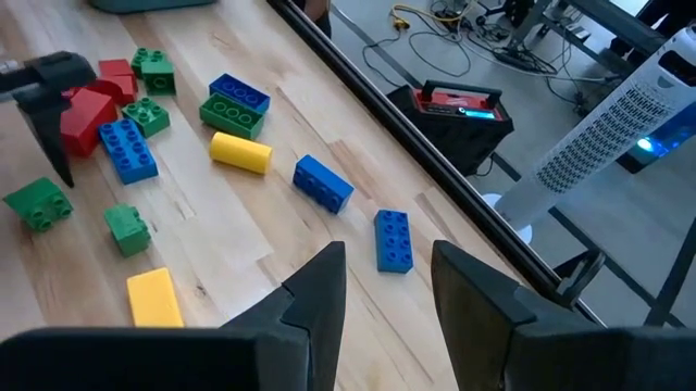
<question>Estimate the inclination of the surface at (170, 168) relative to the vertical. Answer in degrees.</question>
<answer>90</answer>
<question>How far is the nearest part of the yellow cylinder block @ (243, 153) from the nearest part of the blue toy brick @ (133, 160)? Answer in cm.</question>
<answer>5.1</answer>
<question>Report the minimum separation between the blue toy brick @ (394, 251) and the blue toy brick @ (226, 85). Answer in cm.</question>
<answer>18.6</answer>
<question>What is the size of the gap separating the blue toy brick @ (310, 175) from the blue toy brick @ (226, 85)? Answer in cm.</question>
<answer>9.3</answer>
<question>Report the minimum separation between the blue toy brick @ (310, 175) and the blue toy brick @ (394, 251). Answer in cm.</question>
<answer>3.5</answer>
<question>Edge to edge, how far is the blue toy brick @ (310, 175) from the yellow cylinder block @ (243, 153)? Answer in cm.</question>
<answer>2.7</answer>
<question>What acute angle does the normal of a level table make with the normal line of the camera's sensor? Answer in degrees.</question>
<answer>38</answer>
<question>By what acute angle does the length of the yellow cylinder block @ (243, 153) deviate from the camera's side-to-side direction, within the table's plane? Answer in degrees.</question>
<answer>9</answer>
